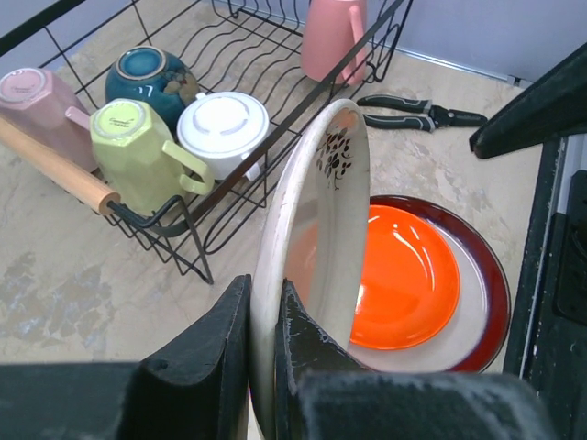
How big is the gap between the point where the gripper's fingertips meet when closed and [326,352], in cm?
6.9

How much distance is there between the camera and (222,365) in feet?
0.241

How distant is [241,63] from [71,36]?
0.278 meters

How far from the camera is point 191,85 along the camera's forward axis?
501 mm

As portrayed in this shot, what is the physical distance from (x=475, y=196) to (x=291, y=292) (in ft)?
1.428

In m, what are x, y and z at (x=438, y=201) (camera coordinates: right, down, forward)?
(0.177, -0.023, 0.487)

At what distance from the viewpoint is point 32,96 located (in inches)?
15.14

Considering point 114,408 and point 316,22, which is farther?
point 316,22

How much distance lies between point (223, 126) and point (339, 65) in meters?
0.142

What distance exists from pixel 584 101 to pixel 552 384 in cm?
37.2

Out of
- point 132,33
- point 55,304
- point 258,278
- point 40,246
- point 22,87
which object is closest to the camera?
point 258,278

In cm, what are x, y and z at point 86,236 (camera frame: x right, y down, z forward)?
(-24.5, 2.0, 46.2)

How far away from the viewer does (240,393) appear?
8.9 cm

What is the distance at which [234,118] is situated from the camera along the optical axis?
446 millimetres

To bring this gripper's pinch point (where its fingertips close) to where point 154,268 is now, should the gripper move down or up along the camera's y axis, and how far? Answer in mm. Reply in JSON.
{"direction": "down", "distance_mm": 29}

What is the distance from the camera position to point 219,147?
432mm

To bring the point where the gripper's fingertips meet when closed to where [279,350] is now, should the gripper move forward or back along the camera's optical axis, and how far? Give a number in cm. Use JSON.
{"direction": "back", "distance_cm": 6.1}

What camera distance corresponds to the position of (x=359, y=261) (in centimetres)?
23.1

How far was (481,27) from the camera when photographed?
59.6 cm

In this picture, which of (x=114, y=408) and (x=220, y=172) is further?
(x=220, y=172)

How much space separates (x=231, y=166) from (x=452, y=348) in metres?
0.290

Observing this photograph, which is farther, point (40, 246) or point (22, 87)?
point (40, 246)

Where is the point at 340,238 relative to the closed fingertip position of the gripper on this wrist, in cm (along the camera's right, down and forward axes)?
(3.6, -1.5, 7.2)

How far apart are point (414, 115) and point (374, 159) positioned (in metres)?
0.098

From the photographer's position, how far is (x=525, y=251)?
1.486 feet

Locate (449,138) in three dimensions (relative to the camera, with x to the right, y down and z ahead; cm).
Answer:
(21.0, -10.9, 53.5)

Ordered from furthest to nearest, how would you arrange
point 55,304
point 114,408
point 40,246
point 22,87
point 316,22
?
point 316,22 > point 40,246 > point 55,304 > point 22,87 > point 114,408
